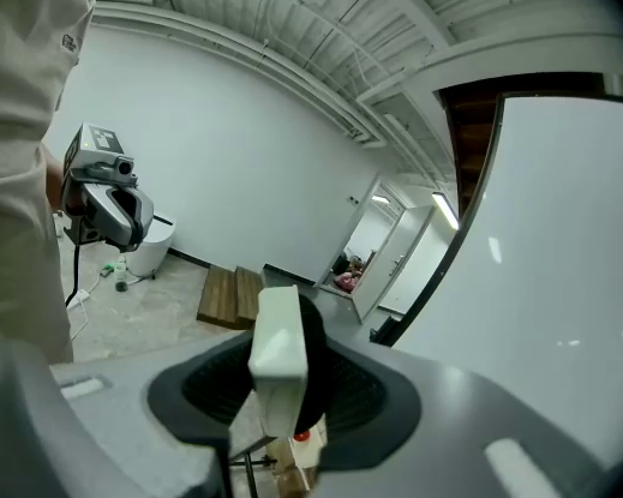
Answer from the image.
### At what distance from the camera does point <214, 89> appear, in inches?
57.6 inches

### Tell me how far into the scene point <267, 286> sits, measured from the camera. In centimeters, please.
210.0 centimeters

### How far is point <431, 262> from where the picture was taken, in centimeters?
378.8 centimeters

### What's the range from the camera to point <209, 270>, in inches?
80.1 inches

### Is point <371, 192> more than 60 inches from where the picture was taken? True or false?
true

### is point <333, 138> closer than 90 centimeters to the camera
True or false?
false

